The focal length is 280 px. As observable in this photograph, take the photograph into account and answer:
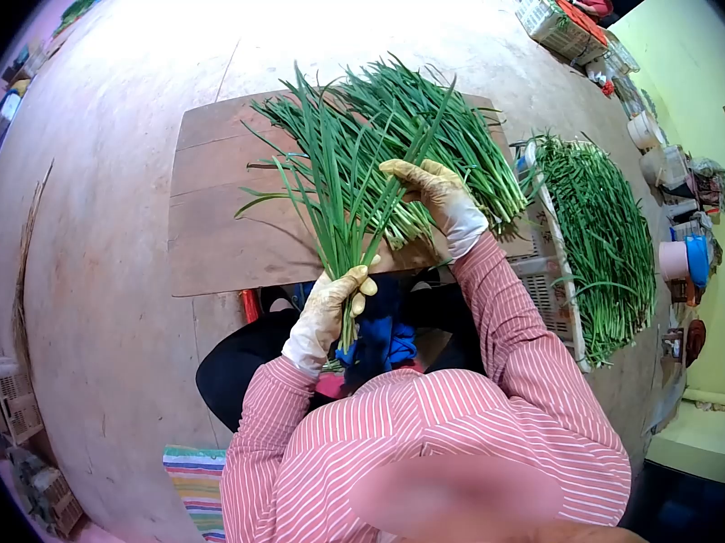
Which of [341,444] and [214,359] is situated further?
[214,359]

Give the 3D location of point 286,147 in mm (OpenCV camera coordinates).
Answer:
(-153, -245, 497)

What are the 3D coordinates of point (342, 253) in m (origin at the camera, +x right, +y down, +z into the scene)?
(-0.027, -0.024, 0.375)

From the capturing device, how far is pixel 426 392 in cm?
26.6

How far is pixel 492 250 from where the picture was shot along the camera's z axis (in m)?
0.326

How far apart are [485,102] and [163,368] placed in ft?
4.340

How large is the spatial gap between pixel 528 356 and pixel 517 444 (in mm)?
148

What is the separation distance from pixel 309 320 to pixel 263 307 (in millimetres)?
493

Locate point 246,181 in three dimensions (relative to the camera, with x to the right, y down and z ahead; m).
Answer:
(-0.221, -0.169, 0.475)

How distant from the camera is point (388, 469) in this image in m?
0.188

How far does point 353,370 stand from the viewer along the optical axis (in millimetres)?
667

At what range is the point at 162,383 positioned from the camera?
0.758m

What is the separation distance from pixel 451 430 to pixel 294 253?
38.3 cm

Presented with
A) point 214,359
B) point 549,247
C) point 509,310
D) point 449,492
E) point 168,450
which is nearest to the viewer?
point 449,492

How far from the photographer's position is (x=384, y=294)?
28.73 inches

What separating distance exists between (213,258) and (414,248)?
0.375 metres

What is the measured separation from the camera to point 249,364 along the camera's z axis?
37.8cm

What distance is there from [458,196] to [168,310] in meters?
0.937

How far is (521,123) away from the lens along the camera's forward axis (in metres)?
1.059

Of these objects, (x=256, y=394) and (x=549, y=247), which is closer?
(x=256, y=394)

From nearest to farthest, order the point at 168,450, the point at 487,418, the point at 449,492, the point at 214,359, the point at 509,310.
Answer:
1. the point at 449,492
2. the point at 487,418
3. the point at 509,310
4. the point at 214,359
5. the point at 168,450

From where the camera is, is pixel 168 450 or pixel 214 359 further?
pixel 168 450

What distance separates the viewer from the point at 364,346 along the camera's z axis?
65.6cm
